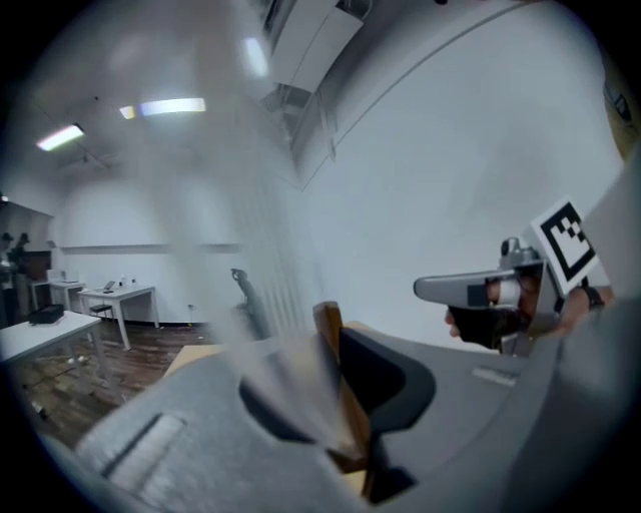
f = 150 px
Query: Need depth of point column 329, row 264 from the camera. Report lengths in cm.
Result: 127.9
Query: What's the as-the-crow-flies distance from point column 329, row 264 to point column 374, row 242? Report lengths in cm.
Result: 55.0
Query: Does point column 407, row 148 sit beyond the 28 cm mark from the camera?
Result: yep
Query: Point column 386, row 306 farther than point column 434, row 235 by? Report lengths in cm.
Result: 21.8
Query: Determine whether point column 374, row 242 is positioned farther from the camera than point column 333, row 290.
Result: nope
